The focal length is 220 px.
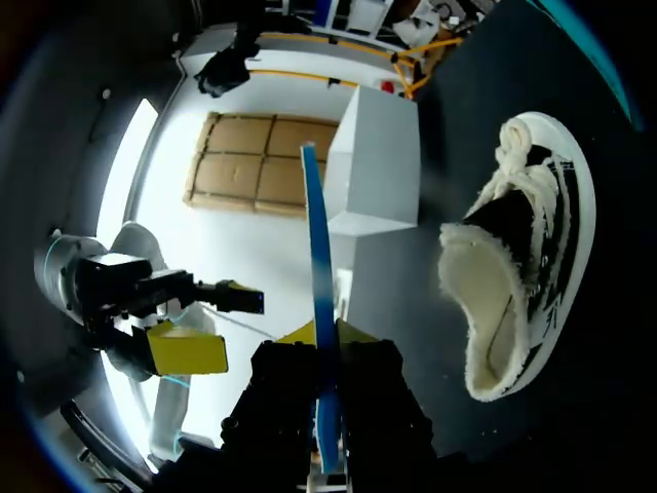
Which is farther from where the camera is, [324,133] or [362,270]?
[324,133]

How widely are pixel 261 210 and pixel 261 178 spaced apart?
0.229 m

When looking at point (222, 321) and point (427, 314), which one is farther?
point (222, 321)

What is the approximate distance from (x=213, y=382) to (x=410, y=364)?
1.835m

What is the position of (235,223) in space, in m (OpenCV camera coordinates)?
(-0.691, -0.151, 1.509)

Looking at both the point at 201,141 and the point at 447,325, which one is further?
the point at 201,141

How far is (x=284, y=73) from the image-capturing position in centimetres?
107.0

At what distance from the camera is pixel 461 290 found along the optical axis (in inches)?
5.86

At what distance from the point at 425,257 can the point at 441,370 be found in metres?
0.186

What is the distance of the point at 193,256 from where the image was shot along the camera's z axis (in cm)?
144.5

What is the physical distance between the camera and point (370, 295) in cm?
56.9

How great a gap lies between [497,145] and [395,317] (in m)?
0.358

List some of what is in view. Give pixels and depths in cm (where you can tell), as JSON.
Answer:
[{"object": "fleece-lined shoe", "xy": [518, 258]}, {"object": "shoebox", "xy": [377, 155], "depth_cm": 36.8}, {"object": "insole", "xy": [317, 299]}]

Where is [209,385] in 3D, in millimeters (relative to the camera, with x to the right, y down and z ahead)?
(-1027, 1228, 1375)

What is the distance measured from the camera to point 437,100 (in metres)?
0.312

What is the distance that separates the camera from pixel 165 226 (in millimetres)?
1416

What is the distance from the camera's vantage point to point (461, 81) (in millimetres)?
235

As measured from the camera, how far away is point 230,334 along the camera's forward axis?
4.754ft
